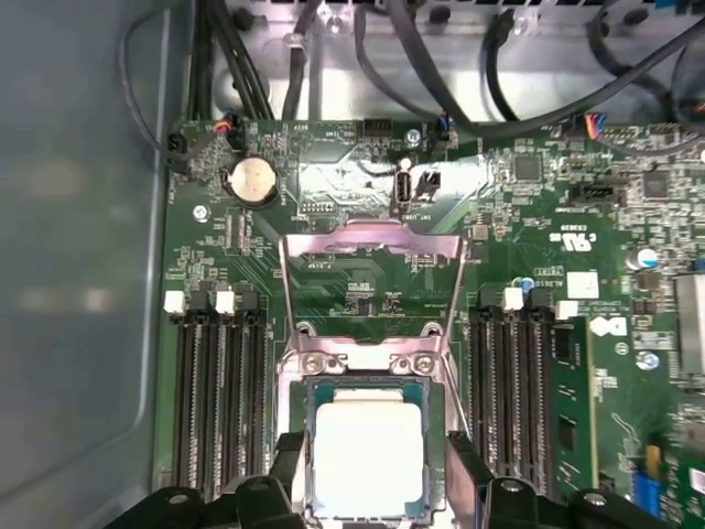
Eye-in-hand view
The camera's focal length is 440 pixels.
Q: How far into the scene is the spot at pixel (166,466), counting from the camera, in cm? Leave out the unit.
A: 18.1
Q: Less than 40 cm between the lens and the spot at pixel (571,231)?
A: Yes
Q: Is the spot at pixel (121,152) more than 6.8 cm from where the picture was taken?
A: Yes
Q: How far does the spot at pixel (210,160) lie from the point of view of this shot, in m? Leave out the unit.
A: 0.198
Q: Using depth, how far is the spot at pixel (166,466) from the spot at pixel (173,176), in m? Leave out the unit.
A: 0.125
